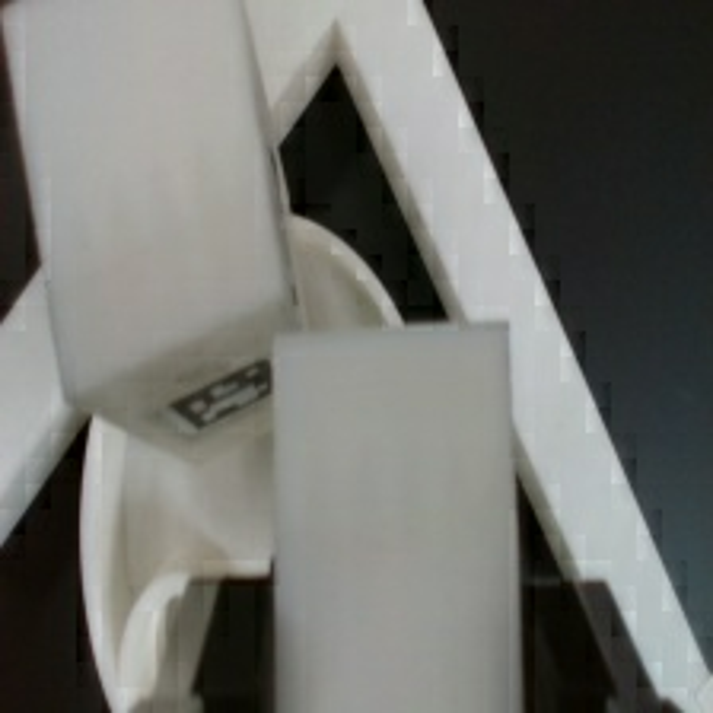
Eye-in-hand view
The spot at pixel (71, 641) has a depth from the camera of 0.170 m.
The spot at pixel (249, 52) has a depth from the camera of 0.081 m.
The spot at pixel (323, 100) has a depth from the camera of 0.166 m.
The spot at pixel (227, 319) has a depth from the camera of 0.080 m.
The spot at pixel (90, 402) has a depth from the camera of 0.082 m.
